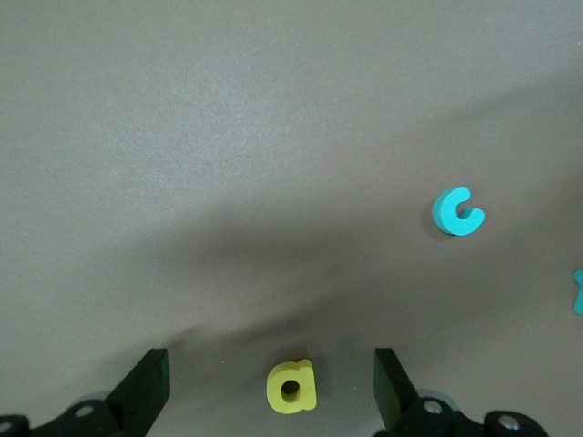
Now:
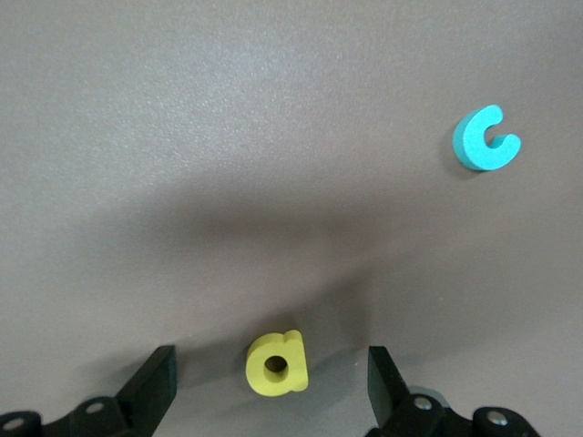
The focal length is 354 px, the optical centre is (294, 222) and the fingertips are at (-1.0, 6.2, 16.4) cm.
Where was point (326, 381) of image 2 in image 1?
[331, 402]
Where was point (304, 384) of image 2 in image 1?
[313, 404]
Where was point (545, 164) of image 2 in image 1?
[503, 231]
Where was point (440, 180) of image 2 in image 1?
[422, 241]
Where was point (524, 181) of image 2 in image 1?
[488, 243]
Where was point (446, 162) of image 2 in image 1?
[427, 227]
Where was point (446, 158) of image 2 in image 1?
[427, 225]
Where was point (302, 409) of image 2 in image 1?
[311, 425]
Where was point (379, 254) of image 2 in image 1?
[372, 287]
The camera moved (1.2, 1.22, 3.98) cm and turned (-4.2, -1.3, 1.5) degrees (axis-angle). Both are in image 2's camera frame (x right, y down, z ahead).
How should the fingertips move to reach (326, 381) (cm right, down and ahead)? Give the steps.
Match in image 1: (331, 402)
Lens distortion: small
Without the rotation = (331, 402) rotated by (4.2, 1.3, -1.5) degrees = (342, 370)
Shift in x = 342 − 326 = 16 px
Pixels from centre = 342 − 294 = 48 px
Depth = (focal length × move right − pixels from centre × move ahead) / shift = (354 × 1.2 − 48 × 3.98) / 16 = (424.8 − 191.04) / 16 = 233.76 / 16 = 14.6 cm
Right of the camera = (x − centre x) × depth / focal length = (326 − 294) × 14.6 / 354 = 1.3 cm
Down from the camera = (y − centre y) × depth / focal length = (381 − 222) × 14.6 / 354 = 6.6 cm
From the fingertips = (right, down, depth) − fingertips = (1.3, 6.6, 14.6) − (-1.0, 6.2, 16.4) = (2.3, 0.4, -1.8) cm
Between the fingers? maybe
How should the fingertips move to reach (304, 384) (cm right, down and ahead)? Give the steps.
Match in image 1: (313, 404)
Lens distortion: small
Without the rotation = (313, 404) rotated by (4.2, 1.3, -1.5) degrees = (325, 372)
Shift in x = 325 − 304 = 21 px
Pixels from centre = 325 − 294 = 31 px
Depth = (focal length × move right − pixels from centre × move ahead) / shift = (354 × 1.2 − 31 × 3.98) / 21 = (424.8 − 123.38) / 21 = 301.42 / 21 = 14.4 cm
Right of the camera = (x − centre x) × depth / focal length = (304 − 294) × 14.4 / 354 = 0.4 cm
Down from the camera = (y − centre y) × depth / focal length = (384 − 222) × 14.4 / 354 = 6.6 cm
From the fingertips = (right, down, depth) − fingertips = (0.4, 6.6, 14.4) − (-1.0, 6.2, 16.4) = (1.4, 0.4, -2.0) cm
Between the fingers? yes
